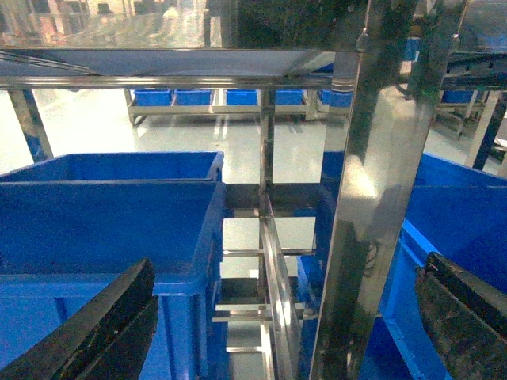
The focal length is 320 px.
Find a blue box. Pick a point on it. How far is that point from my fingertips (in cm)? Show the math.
Where the fingertips would meet: at (287, 270), depth ≈ 10.0 cm
Blue box: at (116, 165), depth ≈ 95.1 cm
Ahead = object depth - fingertip depth = 95.1 - 10.0 = 85.1 cm
Right of the fingertips ≈ -43.4 cm
Down from the fingertips ≈ -11.9 cm
Straight-line distance = √(ahead² + right² + down²) = √(85.1² + (-43.4)² + (-11.9)²) = 96.3 cm
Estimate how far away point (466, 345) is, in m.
0.078
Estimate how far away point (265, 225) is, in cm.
84.5
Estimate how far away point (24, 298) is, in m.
0.299
